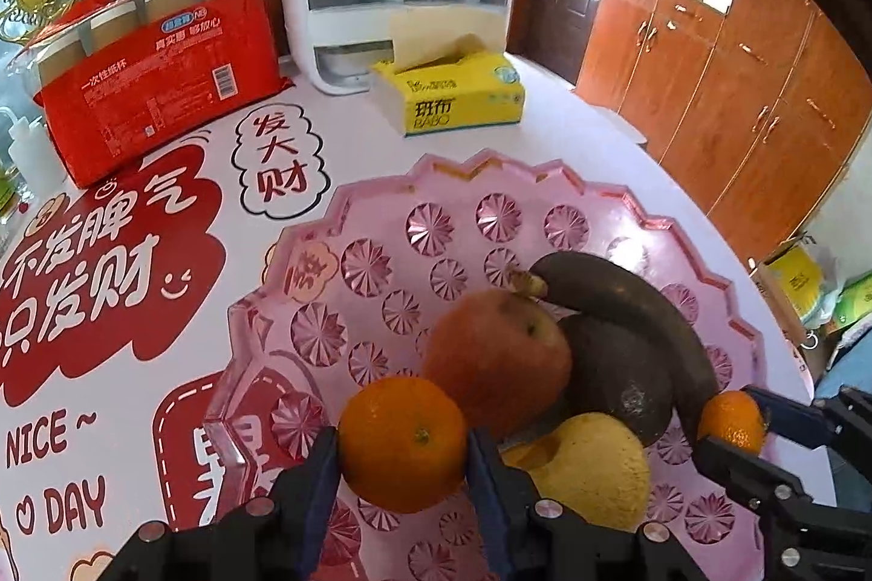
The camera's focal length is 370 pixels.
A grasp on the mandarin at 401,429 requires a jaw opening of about 4 cm.
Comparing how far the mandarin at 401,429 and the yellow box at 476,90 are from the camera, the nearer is the mandarin.
